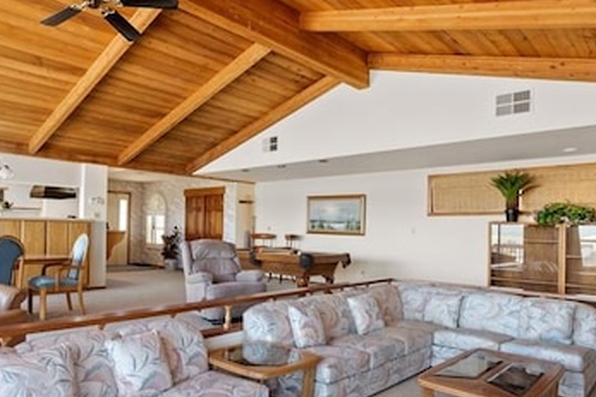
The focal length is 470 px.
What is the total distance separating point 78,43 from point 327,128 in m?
3.53

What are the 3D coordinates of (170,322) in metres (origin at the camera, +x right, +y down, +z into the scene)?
(-0.84, 0.81, 2.94)

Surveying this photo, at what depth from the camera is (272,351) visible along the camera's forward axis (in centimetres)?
328

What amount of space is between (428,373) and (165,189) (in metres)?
10.6

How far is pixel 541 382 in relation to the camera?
123 inches

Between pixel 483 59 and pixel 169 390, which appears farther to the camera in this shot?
pixel 483 59

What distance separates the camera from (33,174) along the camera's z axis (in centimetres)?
763

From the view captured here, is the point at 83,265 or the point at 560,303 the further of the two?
the point at 83,265

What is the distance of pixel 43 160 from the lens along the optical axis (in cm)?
773

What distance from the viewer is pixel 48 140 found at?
280 inches

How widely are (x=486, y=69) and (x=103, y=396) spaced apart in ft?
16.3

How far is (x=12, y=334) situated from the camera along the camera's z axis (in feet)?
8.08

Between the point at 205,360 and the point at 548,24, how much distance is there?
3.50 m

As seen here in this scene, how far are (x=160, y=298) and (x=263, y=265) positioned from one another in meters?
2.21

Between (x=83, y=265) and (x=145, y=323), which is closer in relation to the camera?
(x=145, y=323)

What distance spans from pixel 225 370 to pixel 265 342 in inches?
21.4

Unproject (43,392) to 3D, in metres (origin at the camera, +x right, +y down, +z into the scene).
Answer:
(-1.21, 0.92, 2.06)

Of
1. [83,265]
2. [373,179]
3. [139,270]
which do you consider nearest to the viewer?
[83,265]

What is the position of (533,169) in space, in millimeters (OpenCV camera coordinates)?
(3241, -376, 7015)

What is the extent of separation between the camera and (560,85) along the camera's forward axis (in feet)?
17.0

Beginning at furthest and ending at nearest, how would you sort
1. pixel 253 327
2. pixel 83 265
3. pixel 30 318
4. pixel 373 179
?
pixel 373 179 → pixel 83 265 → pixel 30 318 → pixel 253 327

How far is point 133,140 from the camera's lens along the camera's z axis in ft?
25.8

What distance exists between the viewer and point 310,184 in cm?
956
